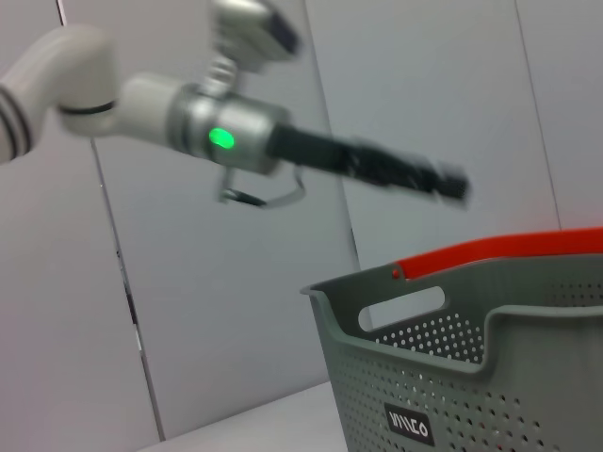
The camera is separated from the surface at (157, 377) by 31.9 inches.
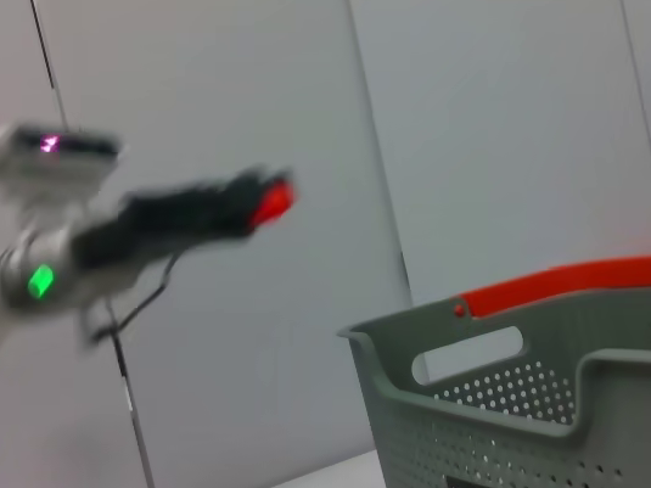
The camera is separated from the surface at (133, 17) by 33.0 inches.
